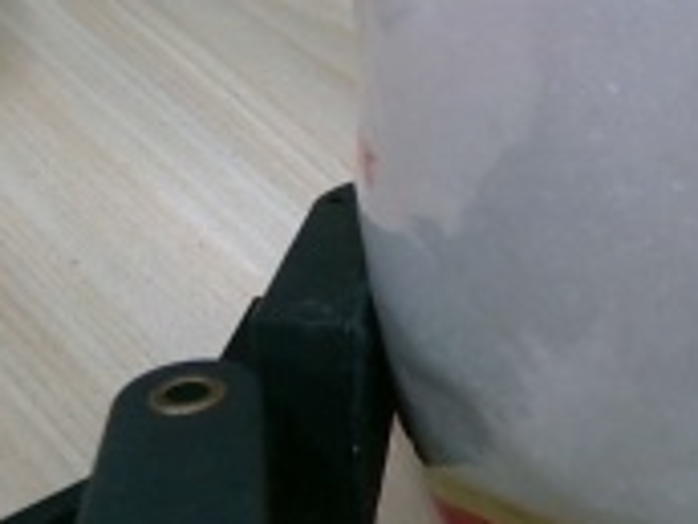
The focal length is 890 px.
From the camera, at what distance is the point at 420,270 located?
7.6cm

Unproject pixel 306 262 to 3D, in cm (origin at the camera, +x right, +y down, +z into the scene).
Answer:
(-0.4, 0.0, 8.7)

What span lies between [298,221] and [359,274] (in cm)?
12.8

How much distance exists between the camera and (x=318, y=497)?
0.265 ft

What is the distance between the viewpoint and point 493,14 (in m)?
0.06

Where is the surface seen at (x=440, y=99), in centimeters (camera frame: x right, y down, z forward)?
(0.7, -1.2, 6.6)

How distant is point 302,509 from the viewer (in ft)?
0.27

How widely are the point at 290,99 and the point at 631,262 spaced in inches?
7.26

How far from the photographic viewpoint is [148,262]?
202 millimetres

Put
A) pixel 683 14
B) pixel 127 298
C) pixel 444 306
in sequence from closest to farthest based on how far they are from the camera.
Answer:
pixel 683 14
pixel 444 306
pixel 127 298

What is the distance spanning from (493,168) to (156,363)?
13.3 cm

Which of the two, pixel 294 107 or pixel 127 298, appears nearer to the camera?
pixel 127 298

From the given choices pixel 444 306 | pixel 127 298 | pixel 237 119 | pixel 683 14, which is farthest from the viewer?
pixel 237 119

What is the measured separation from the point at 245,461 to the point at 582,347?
26 millimetres

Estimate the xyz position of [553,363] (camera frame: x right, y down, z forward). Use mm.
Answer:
(17, 8, 71)

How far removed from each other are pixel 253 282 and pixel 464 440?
0.12 metres

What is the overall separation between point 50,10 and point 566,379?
0.22 meters

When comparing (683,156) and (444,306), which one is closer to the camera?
(683,156)

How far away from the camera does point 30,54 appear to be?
9.37 inches

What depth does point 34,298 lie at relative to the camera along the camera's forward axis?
19.4 cm

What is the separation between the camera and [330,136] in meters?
0.23

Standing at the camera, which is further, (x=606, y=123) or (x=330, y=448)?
(x=330, y=448)

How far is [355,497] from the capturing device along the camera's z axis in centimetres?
8.0
